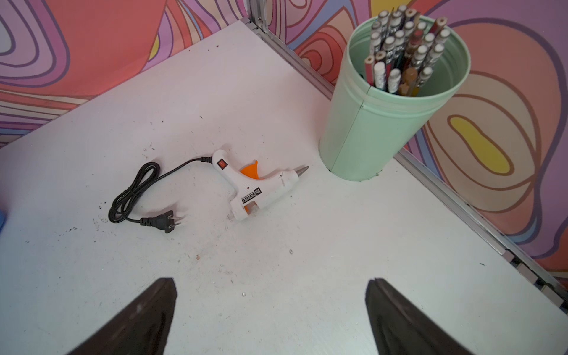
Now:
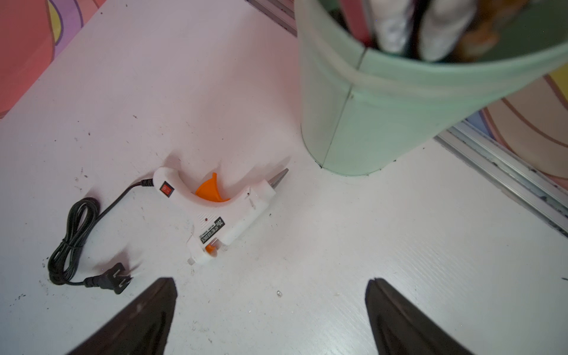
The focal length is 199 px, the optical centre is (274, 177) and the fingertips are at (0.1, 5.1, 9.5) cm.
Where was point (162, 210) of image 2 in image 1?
[210, 181]
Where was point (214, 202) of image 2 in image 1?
[254, 179]
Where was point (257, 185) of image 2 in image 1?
[287, 171]
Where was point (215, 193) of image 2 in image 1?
[255, 173]
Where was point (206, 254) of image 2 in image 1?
[244, 212]
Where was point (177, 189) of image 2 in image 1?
[229, 165]
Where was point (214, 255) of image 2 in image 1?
[249, 214]
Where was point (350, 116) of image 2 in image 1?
[359, 119]
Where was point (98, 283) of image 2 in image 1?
[152, 223]
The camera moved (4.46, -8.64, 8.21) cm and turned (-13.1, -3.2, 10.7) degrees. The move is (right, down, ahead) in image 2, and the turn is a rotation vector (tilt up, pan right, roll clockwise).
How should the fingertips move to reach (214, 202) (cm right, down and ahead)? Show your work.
Same point in image 1: (254, 179)
Lens distortion: small
Without the rotation = (254, 179) rotated by (13.1, 3.2, -10.7) degrees = (261, 136)
Parallax in y = 136 - 202 = -66 px
Pixels from centre = 136 - 177 = -41 px
Depth = (focal length · move down - pixels from centre · move ahead) / parallax = (199 · (-8.64) - (-41) · 8.21) / (-66) = (-1719.36 - (-336.61)) / (-66) = -1382.75 / (-66) = 21.0 cm
Right of the camera = (x - centre x) · depth / focal length = (214 - 274) · 21.0 / 199 = -6.3 cm
Down from the camera = (y - centre y) · depth / focal length = (202 - 177) · 21.0 / 199 = 2.6 cm
Offset = (right, down, depth) - fingertips = (-6.3, 2.6, 21.0) - (0.1, 5.1, 9.5) = (-6.4, -2.5, 11.5) cm
Between the fingers? no
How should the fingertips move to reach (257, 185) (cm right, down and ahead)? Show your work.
Same point in image 1: (287, 171)
Lens distortion: small
Without the rotation = (287, 171) rotated by (13.1, 3.2, -10.7) degrees = (293, 121)
Parallax in y = 121 - 185 = -64 px
Pixels from centre = 121 - 177 = -56 px
Depth = (focal length · move down - pixels from centre · move ahead) / parallax = (199 · (-8.64) - (-56) · 8.21) / (-64) = (-1719.36 - (-459.76)) / (-64) = -1259.6 / (-64) = 19.7 cm
Right of the camera = (x - centre x) · depth / focal length = (257 - 274) · 19.7 / 199 = -1.7 cm
Down from the camera = (y - centre y) · depth / focal length = (185 - 177) · 19.7 / 199 = 0.8 cm
Offset = (right, down, depth) - fingertips = (-1.7, 0.8, 19.7) - (0.1, 5.1, 9.5) = (-1.8, -4.3, 10.2) cm
Between the fingers? no
